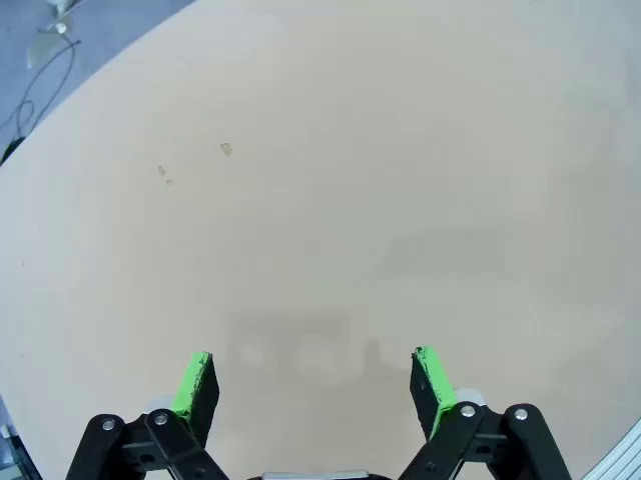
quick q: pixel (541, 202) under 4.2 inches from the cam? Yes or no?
No

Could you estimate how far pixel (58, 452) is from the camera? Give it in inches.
9.8 inches

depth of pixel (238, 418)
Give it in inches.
9.5 inches

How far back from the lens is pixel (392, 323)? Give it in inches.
9.5 inches

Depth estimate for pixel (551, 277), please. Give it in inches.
9.2 inches

